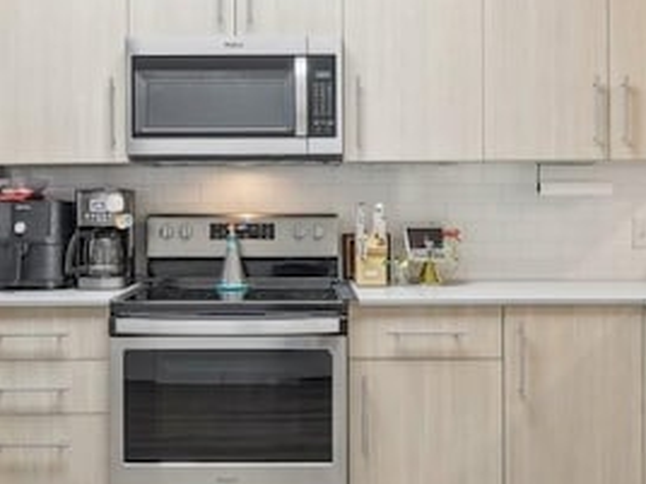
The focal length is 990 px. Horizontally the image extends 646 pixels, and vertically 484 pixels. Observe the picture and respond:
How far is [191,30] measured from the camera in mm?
3331

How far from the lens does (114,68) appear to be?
10.9 feet

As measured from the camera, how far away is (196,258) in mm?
3638

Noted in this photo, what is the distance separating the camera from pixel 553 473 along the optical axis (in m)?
3.12

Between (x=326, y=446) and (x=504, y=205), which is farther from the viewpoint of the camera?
(x=504, y=205)

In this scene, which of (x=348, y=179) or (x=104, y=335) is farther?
(x=348, y=179)

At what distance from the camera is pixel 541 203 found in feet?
12.3

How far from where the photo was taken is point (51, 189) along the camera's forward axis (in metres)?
3.72

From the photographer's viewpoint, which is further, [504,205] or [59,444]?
[504,205]

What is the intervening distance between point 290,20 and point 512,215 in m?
1.13

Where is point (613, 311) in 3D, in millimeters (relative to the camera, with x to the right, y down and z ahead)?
(906, 216, 3125)

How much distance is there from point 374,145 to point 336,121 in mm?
165

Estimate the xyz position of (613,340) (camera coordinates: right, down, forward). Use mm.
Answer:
(902, 305, 3117)

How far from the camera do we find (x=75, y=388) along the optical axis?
307 centimetres

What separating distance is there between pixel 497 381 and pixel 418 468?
1.20ft

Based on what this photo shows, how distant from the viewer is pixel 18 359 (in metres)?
3.08

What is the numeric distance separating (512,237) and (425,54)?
2.71 feet

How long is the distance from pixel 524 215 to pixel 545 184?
144mm

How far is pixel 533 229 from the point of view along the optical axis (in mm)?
3760

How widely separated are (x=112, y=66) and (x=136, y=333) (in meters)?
0.94

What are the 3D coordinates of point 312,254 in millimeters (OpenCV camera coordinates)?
(-41, 42, 3651)
